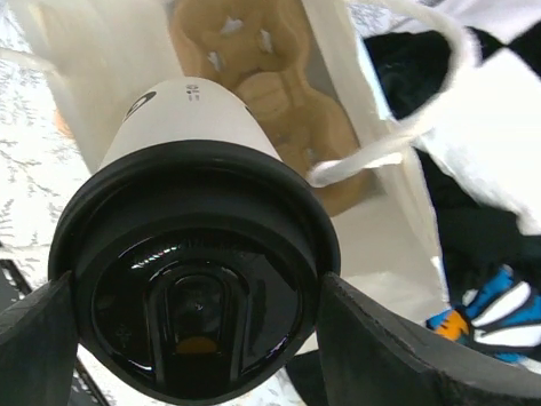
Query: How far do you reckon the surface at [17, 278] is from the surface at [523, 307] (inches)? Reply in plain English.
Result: About 17.7 inches.
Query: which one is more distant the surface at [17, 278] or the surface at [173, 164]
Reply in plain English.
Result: The surface at [17, 278] lies farther out.
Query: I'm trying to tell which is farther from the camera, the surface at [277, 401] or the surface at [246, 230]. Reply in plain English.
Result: The surface at [277, 401] sits farther back.
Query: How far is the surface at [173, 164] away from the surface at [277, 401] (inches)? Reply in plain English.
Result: That's roughly 17.0 inches.
